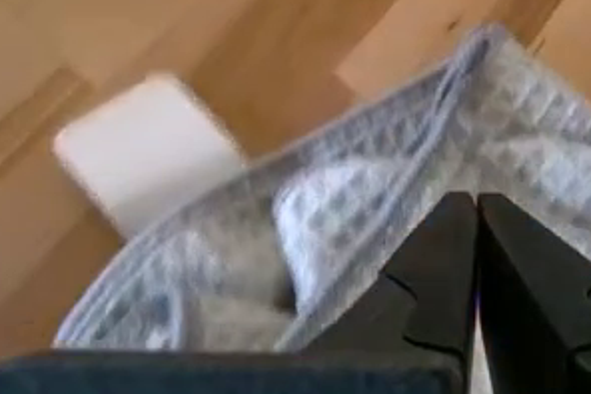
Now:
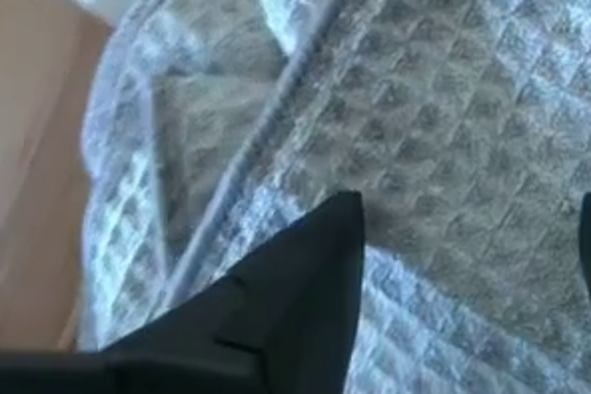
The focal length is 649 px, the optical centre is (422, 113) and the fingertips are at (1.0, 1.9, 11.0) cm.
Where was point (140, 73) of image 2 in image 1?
[158, 278]
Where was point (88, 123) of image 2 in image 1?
[76, 313]
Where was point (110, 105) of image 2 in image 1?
[109, 301]
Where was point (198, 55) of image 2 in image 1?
[213, 274]
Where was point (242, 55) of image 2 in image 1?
[251, 282]
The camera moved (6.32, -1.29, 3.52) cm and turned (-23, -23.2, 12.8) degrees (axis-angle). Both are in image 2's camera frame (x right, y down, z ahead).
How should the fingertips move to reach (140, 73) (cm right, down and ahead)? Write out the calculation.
Match in image 1: (158, 278)
Lens distortion: small
Corrected for the turn = (158, 278) rotated by (23, 23.2, -12.8) degrees = (449, 31)
Parallax in x = 449 − 140 = 309 px
Pixels from centre = 449 − 422 = 27 px
Depth = (focal length × move right − pixels from centre × move ahead) ÷ parallax = (649 × 6.32 − 27 × 3.52) ÷ 309 = (4101.68 − 95.04) ÷ 309 = 4006.64 ÷ 309 = 13.0 cm
Right of the camera = (x − centre x) × depth ÷ focal length = (140 − 422) × 13.0 ÷ 649 = -5.6 cm
Down from the camera = (y − centre y) × depth ÷ focal length = (73 − 113) × 13.0 ÷ 649 = -0.8 cm
From the fingertips = (right, down, depth) − fingertips = (-5.6, -0.8, 13.0) − (1.0, 1.9, 11.0) = (-6.6, -2.7, 2.0) cm
Would the fingertips close on that exact spot? no
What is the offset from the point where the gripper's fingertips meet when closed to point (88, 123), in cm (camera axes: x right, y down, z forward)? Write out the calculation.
Match in image 1: (76, 313)
Lens distortion: small
Corrected for the turn = (76, 313) rotated by (23, 23.2, -12.8) degrees = (393, 72)
Parallax in x = 393 − 88 = 305 px
Pixels from centre = 393 − 422 = -29 px
Depth = (focal length × move right − pixels from centre × move ahead) ÷ parallax = (649 × 6.32 − (-29) × 3.52) ÷ 305 = (4101.68 − (-102.08)) ÷ 305 = 4203.76 ÷ 305 = 13.8 cm
Right of the camera = (x − centre x) × depth ÷ focal length = (88 − 422) × 13.8 ÷ 649 = -7.1 cm
Down from the camera = (y − centre y) × depth ÷ focal length = (123 − 113) × 13.8 ÷ 649 = 0.2 cm
From the fingertips = (right, down, depth) − fingertips = (-7.1, 0.2, 13.8) − (1.0, 1.9, 11.0) = (-8.1, -1.7, 2.8) cm
Would the fingertips close on that exact spot? no
